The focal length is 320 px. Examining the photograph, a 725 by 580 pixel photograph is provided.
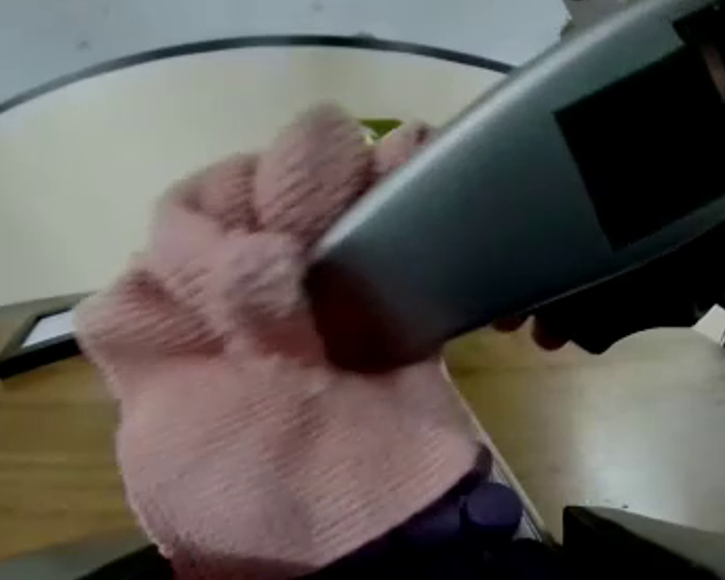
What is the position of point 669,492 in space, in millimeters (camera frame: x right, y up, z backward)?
(146, -89, -90)

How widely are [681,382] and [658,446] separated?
10.9 centimetres

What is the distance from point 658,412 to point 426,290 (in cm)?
21.4

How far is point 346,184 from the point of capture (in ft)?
0.237

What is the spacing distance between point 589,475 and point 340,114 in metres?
0.169

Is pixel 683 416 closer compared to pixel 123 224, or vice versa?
pixel 683 416

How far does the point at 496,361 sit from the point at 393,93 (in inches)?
11.95

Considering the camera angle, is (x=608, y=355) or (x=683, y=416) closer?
(x=683, y=416)

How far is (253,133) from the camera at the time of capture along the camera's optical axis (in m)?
0.337

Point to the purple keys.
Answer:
(445, 555)

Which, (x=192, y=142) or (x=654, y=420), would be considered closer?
(x=654, y=420)

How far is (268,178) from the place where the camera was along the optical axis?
7.0 centimetres

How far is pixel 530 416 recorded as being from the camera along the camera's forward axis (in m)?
0.149

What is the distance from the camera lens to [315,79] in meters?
0.326

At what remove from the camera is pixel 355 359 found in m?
0.068

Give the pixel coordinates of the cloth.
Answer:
(270, 399)

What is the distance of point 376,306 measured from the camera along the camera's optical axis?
6.2cm

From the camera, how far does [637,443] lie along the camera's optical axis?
12.2cm

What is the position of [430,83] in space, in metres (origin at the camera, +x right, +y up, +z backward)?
(0.071, 0.235, -0.336)
